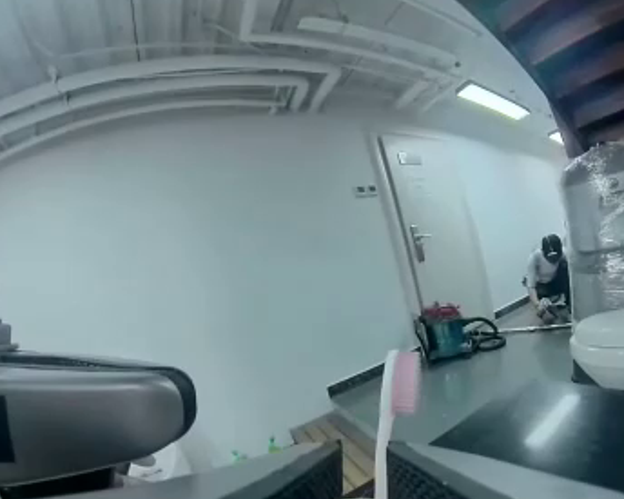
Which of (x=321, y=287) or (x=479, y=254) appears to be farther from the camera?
(x=479, y=254)

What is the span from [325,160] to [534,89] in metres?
2.80

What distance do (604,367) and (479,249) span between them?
2.52 meters

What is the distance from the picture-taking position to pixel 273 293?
1.95 meters

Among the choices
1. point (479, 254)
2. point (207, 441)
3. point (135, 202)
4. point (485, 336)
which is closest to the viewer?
point (207, 441)

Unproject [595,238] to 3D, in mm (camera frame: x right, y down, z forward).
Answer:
(1221, -128, 848)

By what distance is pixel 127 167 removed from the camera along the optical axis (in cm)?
184.2

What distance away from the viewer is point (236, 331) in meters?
1.81

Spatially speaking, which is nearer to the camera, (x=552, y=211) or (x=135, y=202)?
(x=135, y=202)

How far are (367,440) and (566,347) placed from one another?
1.66 metres

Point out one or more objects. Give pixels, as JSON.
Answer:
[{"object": "pink toothbrush", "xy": [394, 394]}]

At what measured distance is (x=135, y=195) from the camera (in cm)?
181.7

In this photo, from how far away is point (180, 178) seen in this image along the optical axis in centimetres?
193.7

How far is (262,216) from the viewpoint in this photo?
6.761ft

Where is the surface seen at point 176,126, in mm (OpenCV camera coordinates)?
(-1011, -945, 2013)

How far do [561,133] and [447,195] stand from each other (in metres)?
1.28

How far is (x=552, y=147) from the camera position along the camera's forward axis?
401.6 centimetres

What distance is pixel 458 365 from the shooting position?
72.64 inches
